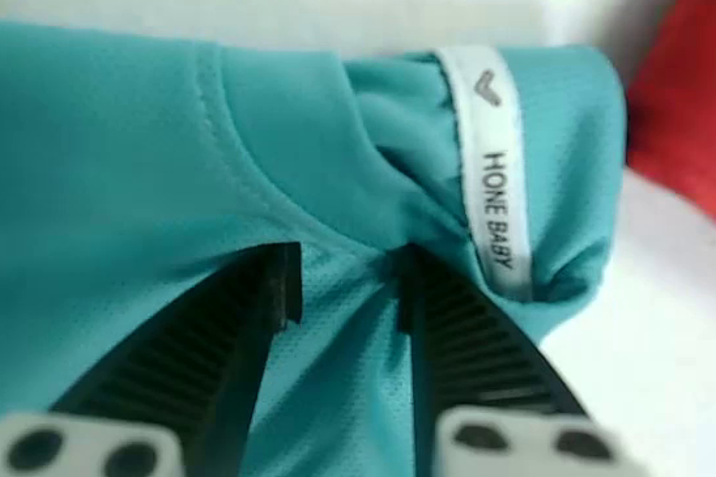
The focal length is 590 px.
The object referred to as the white label is roughly 4.9 cm long.
A gripper closing on the white label needs an opening of about 1.1 cm.
The teal shirt appears at a camera distance of 10.6 cm.
Seen from the camera, the white label lies at a depth of 9.8 cm.
The estimated distance from the teal shirt at pixel (103, 166) to the white label at pixel (486, 99) is 6.8 cm.
